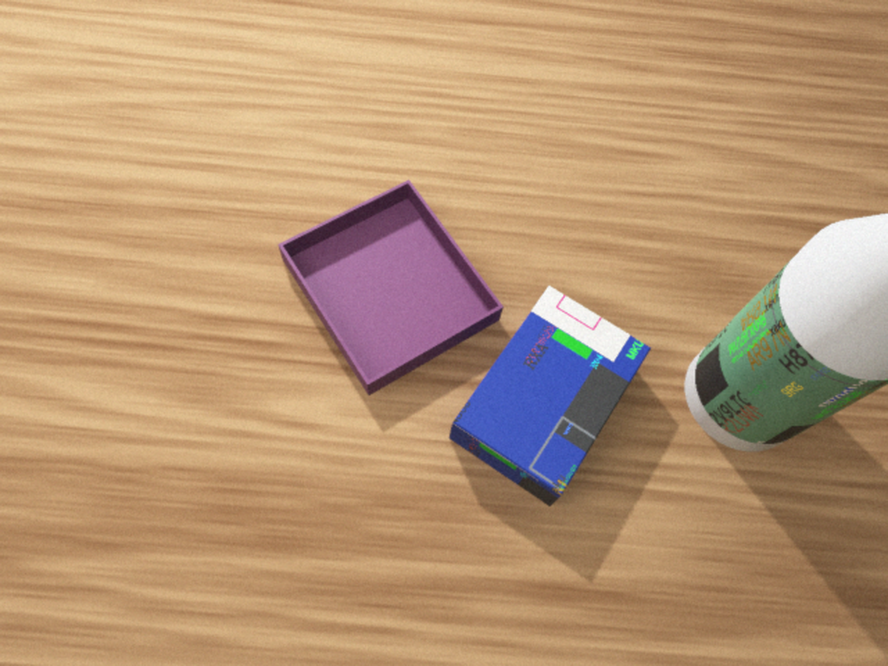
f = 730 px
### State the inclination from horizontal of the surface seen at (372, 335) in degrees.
0

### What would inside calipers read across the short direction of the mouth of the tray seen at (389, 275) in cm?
8

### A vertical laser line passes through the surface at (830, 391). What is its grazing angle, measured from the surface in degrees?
0

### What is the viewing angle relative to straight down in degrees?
24

